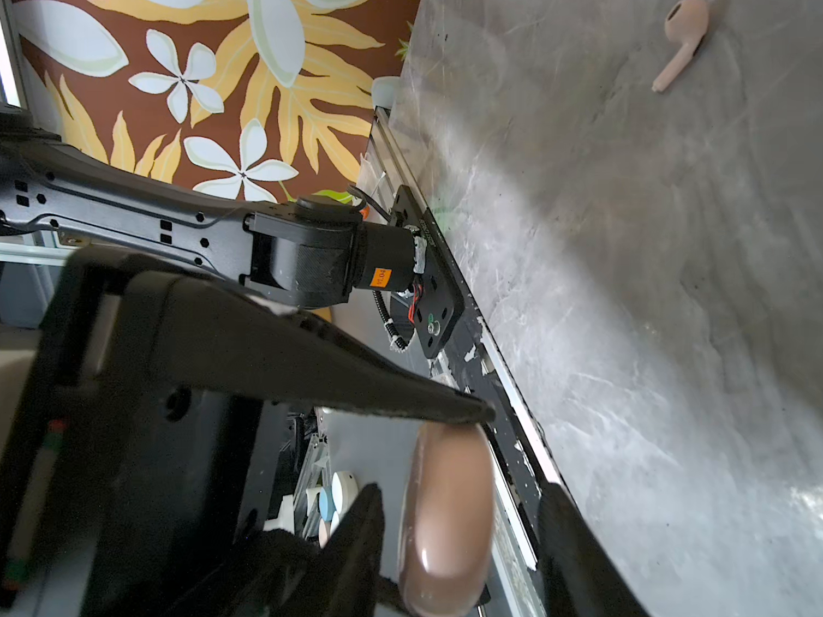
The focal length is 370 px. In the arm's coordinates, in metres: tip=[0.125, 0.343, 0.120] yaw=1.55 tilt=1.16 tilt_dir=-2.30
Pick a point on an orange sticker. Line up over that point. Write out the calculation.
Orange sticker: pixel (380, 280)
Spot straight below the gripper: (695, 457)
Error right in the image ~ -0.247 m
Error up in the image ~ 0.110 m
Image right, in the arm's axes = (cos(yaw), sin(yaw)) = (cos(1.55), sin(1.55)) = (0.021, 1.000)
Image up, in the arm's axes = (-sin(yaw), cos(yaw)) = (-1.000, 0.021)
Move = error right * image right + error up * image up = -0.247 * (0.021, 1.000) + 0.110 * (-1.000, 0.021) = (-0.115, -0.245) m
Goal = tip + move = (0.125, 0.343) + (-0.115, -0.245) = (0.010, 0.098) m
Length of the move = sqrt((-0.115)**2 + (-0.245)**2) = 0.271 m
Already lined up (within 0.02 m)? 0.271 >= 0.02, so no
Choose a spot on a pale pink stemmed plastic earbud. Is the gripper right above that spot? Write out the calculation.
Pale pink stemmed plastic earbud: pixel (686, 25)
Spot straight below the gripper: (695, 457)
Error right in the image ~ 0.022 m (as if seen from straight overhead; perspective puts the point's pixel left of the landing spot)
Error up in the image ~ 0.164 m
Image right, in the arm's axes = (cos(yaw), sin(yaw)) = (cos(1.55), sin(1.55)) = (0.021, 1.000)
Image up, in the arm's axes = (-sin(yaw), cos(yaw)) = (-1.000, 0.021)
Move = error right * image right + error up * image up = 0.022 * (0.021, 1.000) + 0.164 * (-1.000, 0.021) = (-0.164, 0.025) m
Goal = tip + move = (0.125, 0.343) + (-0.164, 0.025) = (-0.039, 0.368) m
Length of the move = sqrt((-0.164)**2 + 0.025**2) = 0.166 m
Lined up (within 0.02 m)? 0.166 >= 0.02, so no
